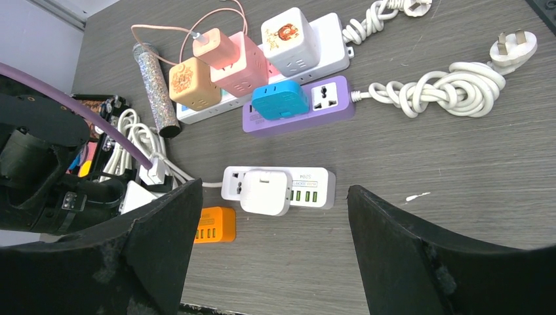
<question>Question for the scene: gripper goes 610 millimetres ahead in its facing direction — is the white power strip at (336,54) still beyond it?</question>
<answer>No</answer>
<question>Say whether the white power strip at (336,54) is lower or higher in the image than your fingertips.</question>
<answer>Higher</answer>
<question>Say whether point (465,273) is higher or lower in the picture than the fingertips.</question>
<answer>Lower</answer>
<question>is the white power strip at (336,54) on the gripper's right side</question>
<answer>Yes</answer>
